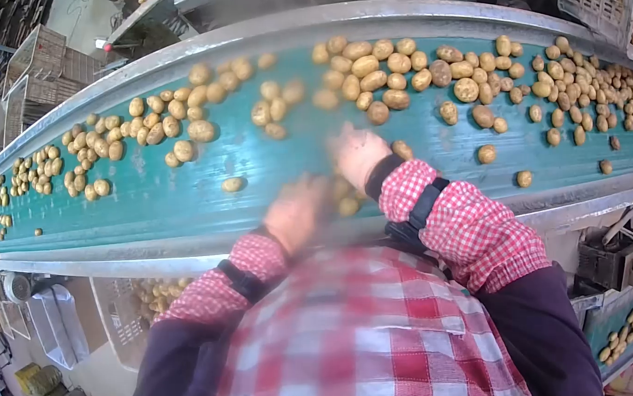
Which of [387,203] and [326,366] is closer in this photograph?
[326,366]

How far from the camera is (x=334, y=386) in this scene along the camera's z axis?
0.539 ft

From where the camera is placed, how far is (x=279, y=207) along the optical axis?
453 millimetres

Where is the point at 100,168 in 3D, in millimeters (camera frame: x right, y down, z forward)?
(-562, -79, 587)

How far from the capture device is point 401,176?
0.356 m

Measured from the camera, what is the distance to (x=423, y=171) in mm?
358

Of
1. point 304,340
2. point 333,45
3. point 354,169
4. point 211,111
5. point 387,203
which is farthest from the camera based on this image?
point 211,111

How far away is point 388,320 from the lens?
8.09 inches

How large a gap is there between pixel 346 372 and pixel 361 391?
1.9cm

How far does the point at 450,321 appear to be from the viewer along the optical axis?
19.6 centimetres

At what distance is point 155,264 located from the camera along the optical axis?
0.530 meters

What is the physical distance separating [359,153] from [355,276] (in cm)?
19.3

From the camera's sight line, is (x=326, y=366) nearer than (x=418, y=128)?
Yes

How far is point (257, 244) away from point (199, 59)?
0.401m

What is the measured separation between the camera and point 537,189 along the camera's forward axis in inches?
19.71

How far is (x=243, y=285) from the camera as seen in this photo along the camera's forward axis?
384mm

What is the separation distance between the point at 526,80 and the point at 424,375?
629mm

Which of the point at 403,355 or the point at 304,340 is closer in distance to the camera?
the point at 403,355

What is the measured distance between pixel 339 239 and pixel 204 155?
1.064 ft

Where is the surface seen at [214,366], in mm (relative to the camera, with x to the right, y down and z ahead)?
(-89, 145, 205)

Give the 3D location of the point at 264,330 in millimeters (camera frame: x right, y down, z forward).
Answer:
(-47, 119, 235)

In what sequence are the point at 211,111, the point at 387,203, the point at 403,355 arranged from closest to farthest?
the point at 403,355
the point at 387,203
the point at 211,111

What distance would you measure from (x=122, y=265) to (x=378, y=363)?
0.617m
